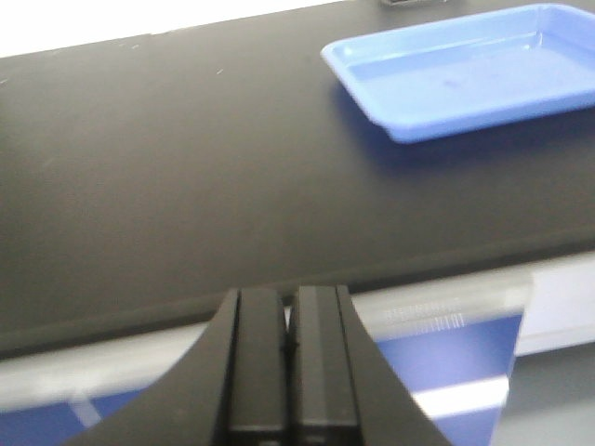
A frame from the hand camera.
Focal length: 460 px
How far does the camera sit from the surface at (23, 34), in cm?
84.6

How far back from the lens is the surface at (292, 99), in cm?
52.9

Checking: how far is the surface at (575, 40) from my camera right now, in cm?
54.2

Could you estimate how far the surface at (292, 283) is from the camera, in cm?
29.4

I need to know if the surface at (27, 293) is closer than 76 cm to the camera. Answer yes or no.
Yes

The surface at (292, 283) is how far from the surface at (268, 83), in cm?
35.4

